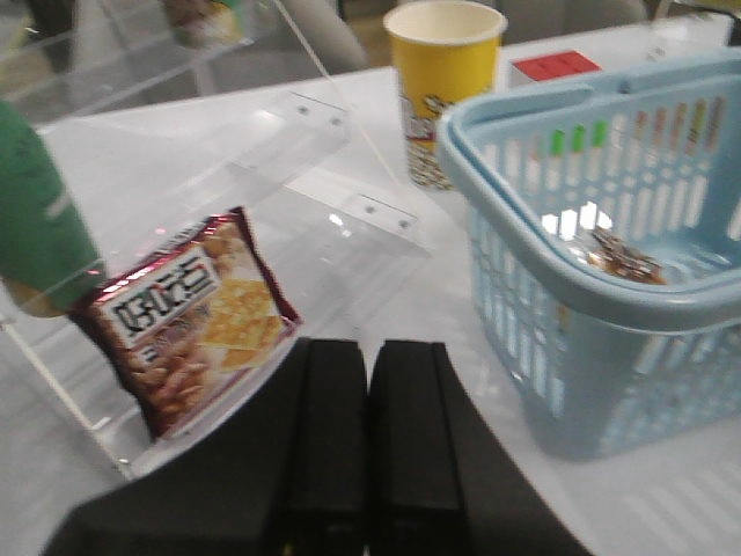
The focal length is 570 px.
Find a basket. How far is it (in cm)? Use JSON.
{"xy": [618, 361], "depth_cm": 31.6}
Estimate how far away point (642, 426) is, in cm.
39.3
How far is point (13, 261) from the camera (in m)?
0.358
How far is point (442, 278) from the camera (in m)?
0.547
